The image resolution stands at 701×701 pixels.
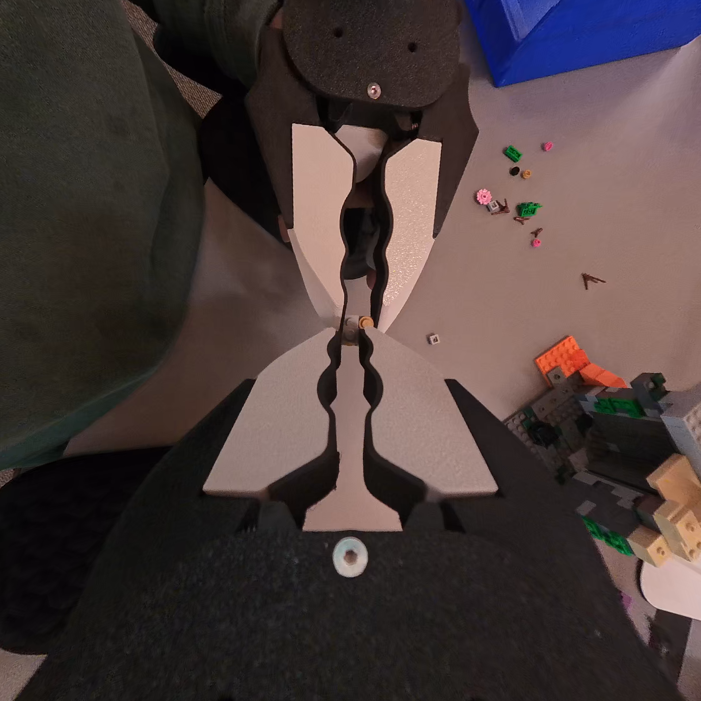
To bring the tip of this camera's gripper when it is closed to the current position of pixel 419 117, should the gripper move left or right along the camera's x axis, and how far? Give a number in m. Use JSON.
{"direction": "right", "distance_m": 0.031}

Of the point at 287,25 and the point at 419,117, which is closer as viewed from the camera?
the point at 287,25

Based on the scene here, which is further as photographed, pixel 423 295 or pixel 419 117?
pixel 423 295

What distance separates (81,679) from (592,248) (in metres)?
0.424

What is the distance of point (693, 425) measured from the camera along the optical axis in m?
0.198

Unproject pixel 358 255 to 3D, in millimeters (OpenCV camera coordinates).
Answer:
(7, -80, 248)

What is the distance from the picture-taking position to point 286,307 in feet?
0.828

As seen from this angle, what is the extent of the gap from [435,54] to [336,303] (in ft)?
0.357

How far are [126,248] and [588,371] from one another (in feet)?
1.298

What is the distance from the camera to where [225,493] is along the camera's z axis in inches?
2.49

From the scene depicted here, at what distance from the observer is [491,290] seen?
11.30 inches

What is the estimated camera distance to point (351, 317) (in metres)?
0.150

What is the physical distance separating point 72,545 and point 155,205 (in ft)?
0.775

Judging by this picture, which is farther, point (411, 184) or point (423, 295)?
point (423, 295)

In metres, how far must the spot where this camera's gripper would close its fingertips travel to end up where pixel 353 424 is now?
0.134

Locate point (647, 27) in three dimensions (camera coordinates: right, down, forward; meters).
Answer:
(0.288, -0.312, 0.285)

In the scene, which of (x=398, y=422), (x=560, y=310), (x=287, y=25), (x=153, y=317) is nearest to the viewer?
(x=398, y=422)

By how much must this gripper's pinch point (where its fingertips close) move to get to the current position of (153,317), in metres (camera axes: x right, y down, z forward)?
(-0.142, -0.015, 0.067)

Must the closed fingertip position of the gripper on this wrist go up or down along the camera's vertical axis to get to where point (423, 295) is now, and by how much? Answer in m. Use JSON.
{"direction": "up", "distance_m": 0.043}

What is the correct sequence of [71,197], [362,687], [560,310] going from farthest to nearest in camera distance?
[560,310] → [71,197] → [362,687]

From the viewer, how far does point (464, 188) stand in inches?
11.32

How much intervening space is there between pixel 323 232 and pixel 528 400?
263 millimetres

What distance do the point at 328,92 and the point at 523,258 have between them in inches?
10.03

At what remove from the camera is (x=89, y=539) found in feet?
0.659

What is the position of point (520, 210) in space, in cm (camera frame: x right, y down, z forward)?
(17.1, -14.1, 29.6)

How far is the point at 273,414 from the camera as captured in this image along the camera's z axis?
0.083m

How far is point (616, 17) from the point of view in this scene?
0.255 metres
